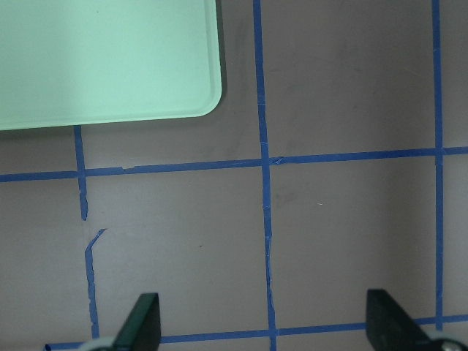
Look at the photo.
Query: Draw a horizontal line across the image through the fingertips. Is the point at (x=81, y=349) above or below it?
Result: Below.
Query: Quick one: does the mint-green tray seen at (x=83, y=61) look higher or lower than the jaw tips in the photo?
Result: Higher.
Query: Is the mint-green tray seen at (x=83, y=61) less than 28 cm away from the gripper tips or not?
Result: No.
